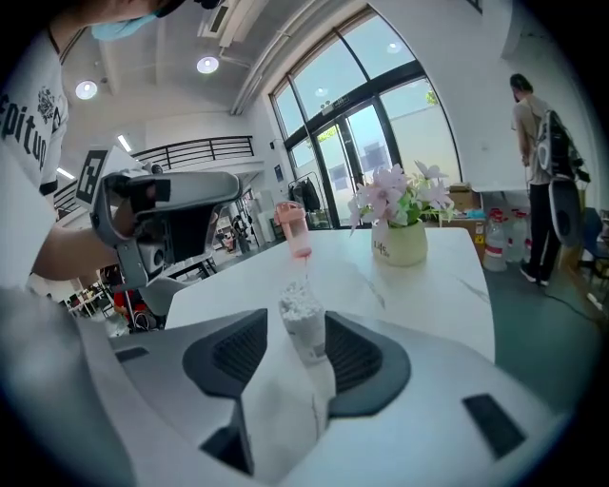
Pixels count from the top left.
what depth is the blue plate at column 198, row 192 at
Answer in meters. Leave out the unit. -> no blue plate in this image
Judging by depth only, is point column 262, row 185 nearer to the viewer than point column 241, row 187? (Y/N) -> N
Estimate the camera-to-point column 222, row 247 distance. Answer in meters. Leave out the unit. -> 5.07
